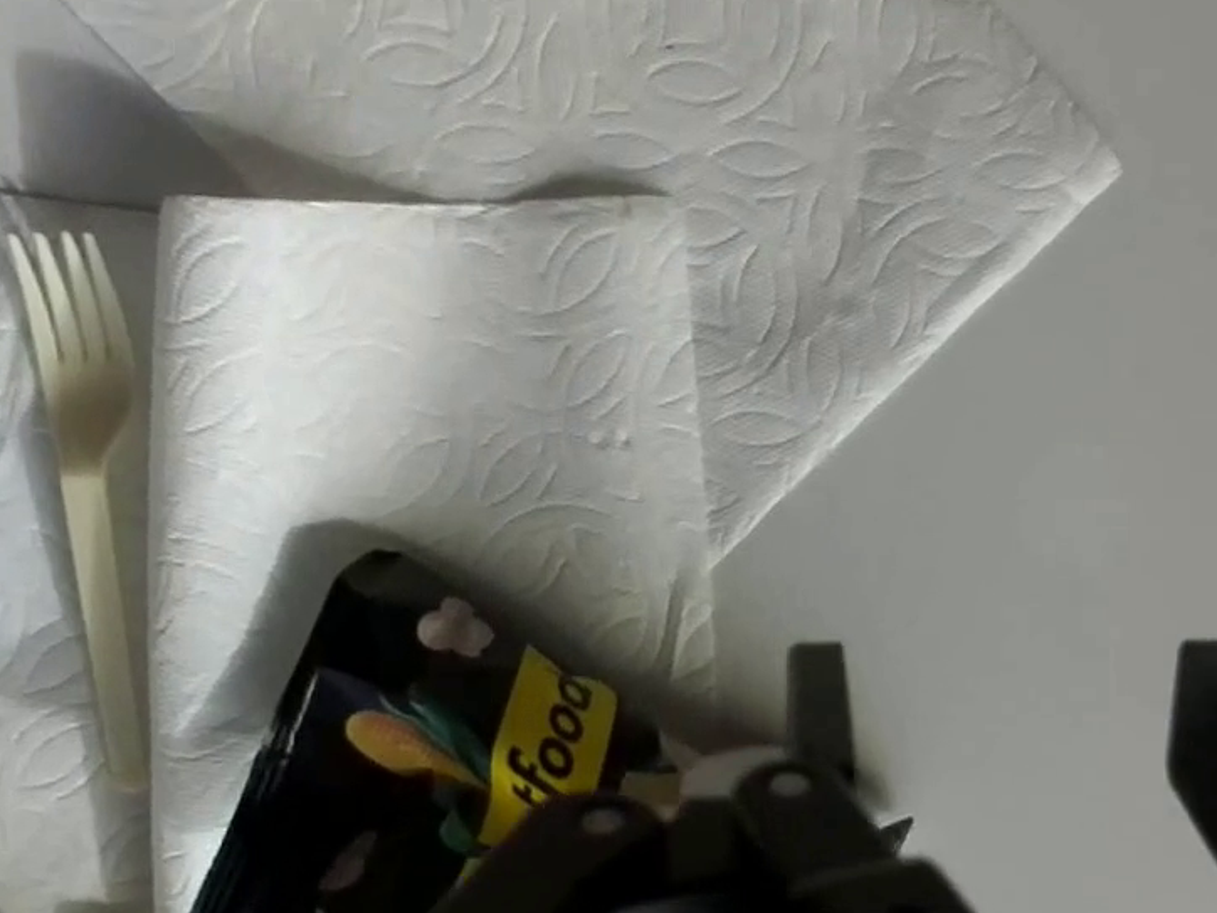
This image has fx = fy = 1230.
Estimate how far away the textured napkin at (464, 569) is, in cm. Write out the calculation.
True span ≈ 14.7 cm
Edge pixels: (153, 571), (706, 569)
Span in pixels = √((706 − 153)² + (571 − 569)²) = 553 px
Depth = focal length × true span ÷ span in pixels = 1230 × 14.7 ÷ 553 = 32.7 cm
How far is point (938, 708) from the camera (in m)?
0.38
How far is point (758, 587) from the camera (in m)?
0.37
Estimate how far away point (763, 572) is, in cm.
36.7
